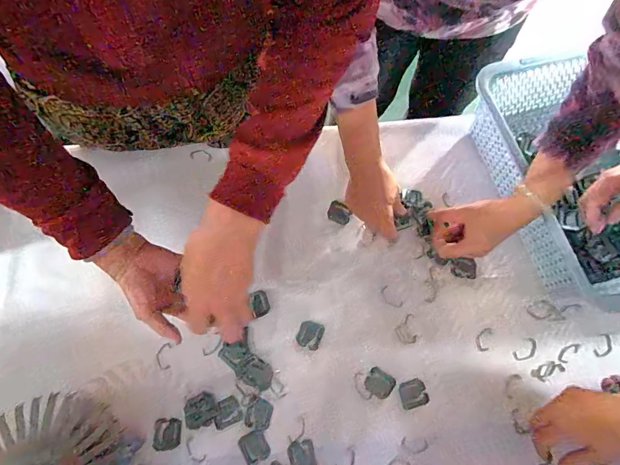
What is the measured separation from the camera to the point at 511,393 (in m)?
0.527

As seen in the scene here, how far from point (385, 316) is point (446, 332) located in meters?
0.092

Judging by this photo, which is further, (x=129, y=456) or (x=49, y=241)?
(x=49, y=241)

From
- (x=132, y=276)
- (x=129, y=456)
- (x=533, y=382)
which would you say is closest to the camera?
(x=132, y=276)

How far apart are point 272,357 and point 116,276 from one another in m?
0.242

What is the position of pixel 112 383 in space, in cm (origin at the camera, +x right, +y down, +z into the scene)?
(-27.1, 20.7, 50.9)

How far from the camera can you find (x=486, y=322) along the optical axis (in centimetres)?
56.0

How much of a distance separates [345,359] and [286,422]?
119mm

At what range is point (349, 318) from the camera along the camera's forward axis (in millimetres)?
569

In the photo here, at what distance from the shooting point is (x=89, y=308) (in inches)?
21.39

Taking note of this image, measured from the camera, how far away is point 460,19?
0.577m

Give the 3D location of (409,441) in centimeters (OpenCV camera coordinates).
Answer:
(13.6, 28.6, 50.7)

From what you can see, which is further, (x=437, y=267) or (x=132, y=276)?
(x=437, y=267)

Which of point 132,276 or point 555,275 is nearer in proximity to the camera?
point 132,276

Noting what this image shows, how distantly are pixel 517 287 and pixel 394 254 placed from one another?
0.646ft

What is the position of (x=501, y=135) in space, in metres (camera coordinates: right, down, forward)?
(0.282, -0.144, 0.547)

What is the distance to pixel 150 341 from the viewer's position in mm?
543

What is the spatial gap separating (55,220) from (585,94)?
1.956 ft

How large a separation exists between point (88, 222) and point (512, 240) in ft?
1.980

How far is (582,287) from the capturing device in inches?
19.17

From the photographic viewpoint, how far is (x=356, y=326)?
22.24 inches

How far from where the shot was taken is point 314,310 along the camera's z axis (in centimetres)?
57.0

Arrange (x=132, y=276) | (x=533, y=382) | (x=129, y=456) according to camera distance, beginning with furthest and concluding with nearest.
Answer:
1. (x=533, y=382)
2. (x=129, y=456)
3. (x=132, y=276)
